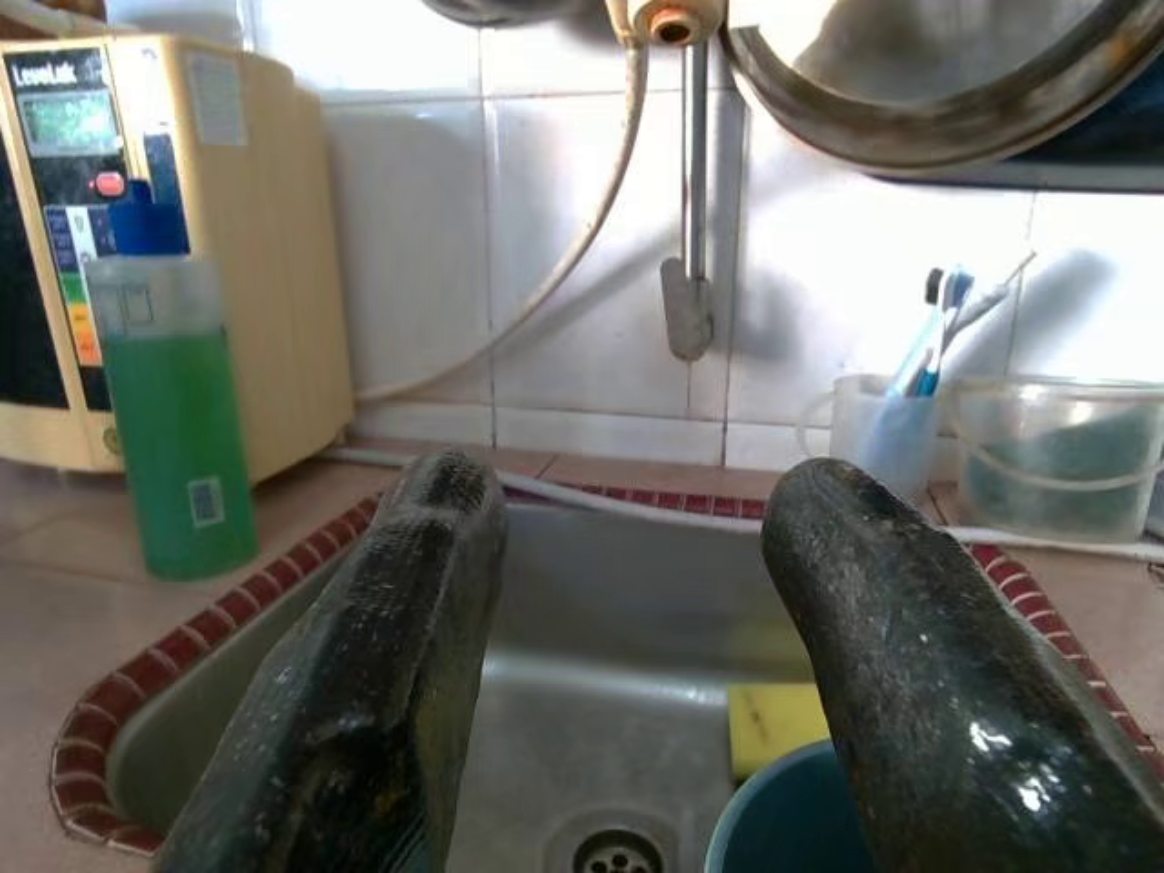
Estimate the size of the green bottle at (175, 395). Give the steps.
True size ≈ 20.5 cm
Endpoints: (133, 190), (212, 573)
Size in pixels = √((212 − 133)² + (573 − 190)²) = 391 px
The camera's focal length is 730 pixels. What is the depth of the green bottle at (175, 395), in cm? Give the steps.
Distance = focal length × true size ÷ size in pixels = 730 × 20.5 ÷ 391 = 38.3 cm
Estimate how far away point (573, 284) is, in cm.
56.9
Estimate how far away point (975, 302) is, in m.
0.430
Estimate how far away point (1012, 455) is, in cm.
42.0
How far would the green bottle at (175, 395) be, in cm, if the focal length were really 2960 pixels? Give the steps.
Distance = focal length × true size ÷ size in pixels = 2960 × 20.5 ÷ 391 = 155.2 cm
